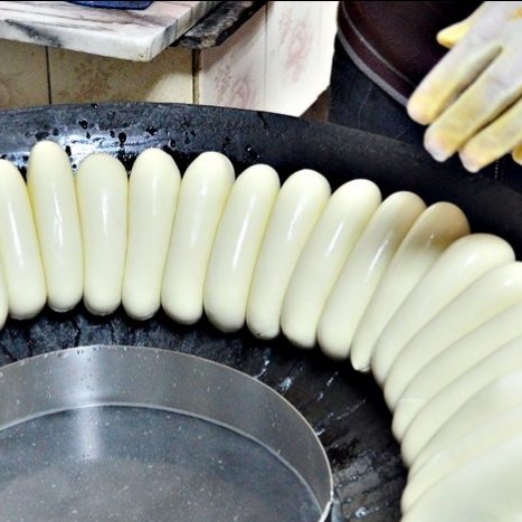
Between point (344, 293) and the round metal pan located at (115, 518), how far is it? Use m.
0.2 m
Tell me how far into the scene the round metal pan located at (115, 518) sits, measured from the camera. Use m.
1.1 m
quick q: the pale yellow dough located at (56, 225) under 2 m from the cam?
yes
How far does the camera sit from the raw dough roll located at (496, 501)? Use m.
1.0 m
depth of point (86, 437)
Use m.
1.2 m
Tell me the distance from the camera to point (356, 433). Use m.
1.2 m
More than 0.57 m between the camera and point (347, 496)?
yes
